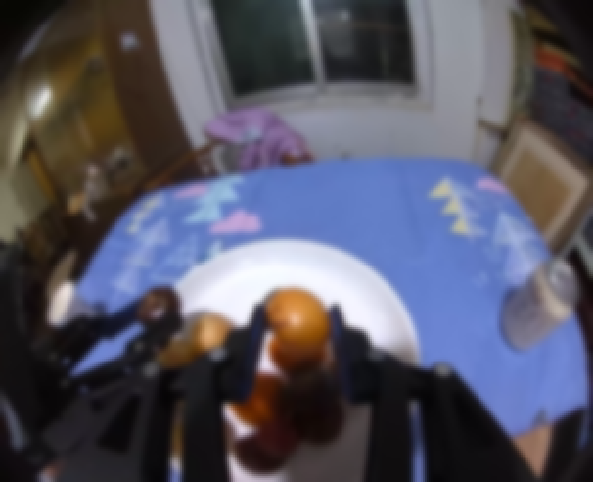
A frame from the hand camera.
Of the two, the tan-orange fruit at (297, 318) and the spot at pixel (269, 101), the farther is the spot at pixel (269, 101).
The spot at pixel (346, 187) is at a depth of 35 cm.
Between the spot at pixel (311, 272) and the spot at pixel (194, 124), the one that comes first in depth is the spot at pixel (311, 272).
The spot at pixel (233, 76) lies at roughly 99 cm from the camera.
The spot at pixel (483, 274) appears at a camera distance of 21 cm.
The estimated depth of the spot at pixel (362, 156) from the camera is 113 cm.
